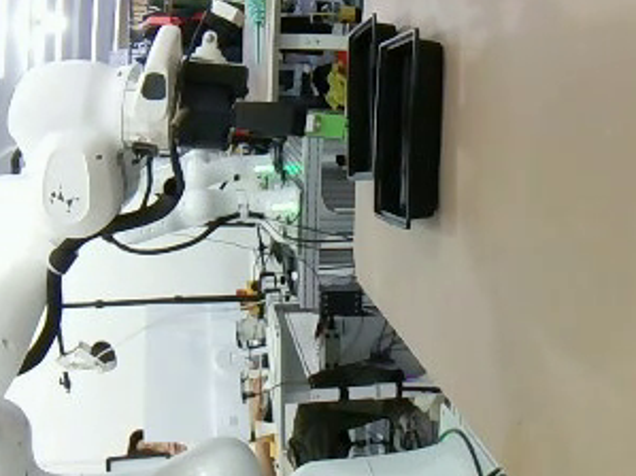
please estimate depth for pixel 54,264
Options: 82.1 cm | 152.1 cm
82.1 cm
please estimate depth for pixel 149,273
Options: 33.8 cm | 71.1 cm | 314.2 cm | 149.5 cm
314.2 cm
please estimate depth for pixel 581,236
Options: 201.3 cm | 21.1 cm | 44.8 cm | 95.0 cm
44.8 cm
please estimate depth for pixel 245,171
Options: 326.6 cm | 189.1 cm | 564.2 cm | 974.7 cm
326.6 cm
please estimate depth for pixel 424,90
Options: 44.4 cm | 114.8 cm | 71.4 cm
71.4 cm
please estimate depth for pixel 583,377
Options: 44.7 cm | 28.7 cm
44.7 cm
